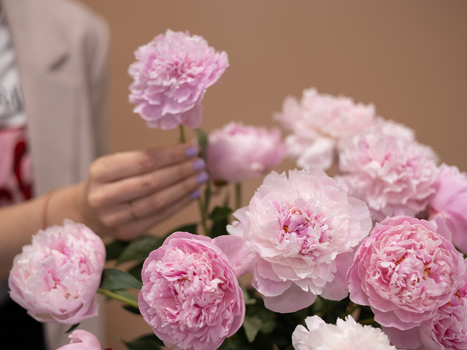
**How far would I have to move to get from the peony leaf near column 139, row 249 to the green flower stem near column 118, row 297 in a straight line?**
Approximately 0.11 m.

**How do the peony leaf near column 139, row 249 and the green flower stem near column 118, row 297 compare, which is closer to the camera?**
The green flower stem.

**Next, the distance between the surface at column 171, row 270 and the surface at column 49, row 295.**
Approximately 0.10 m.

